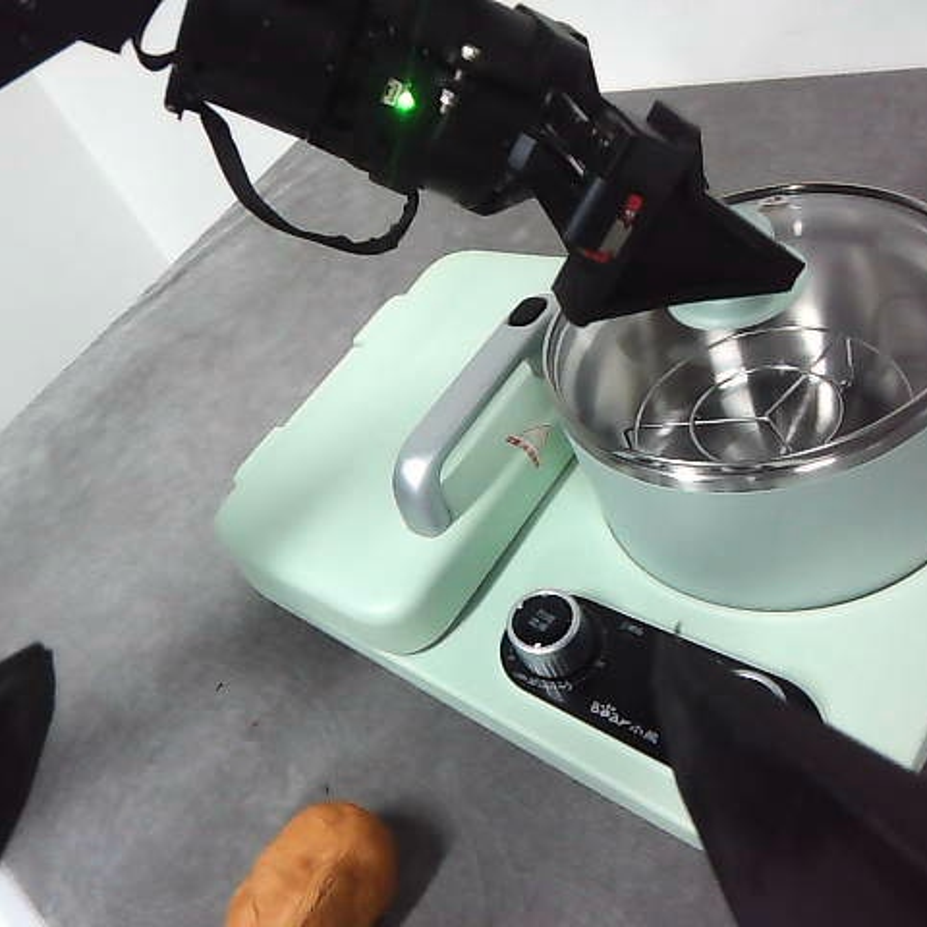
Along the approach axis, how far is the potato at (315, 866) ahead of the jaws?
Answer: 183mm
Could you work out how far sideways the hand must move to line up with the potato at (315, 866)?
Answer: 17mm to the left
Up or down, and how much, to bring the fingers in line with the potato at (315, 866) in the wrist camera picture?
Answer: 226mm down
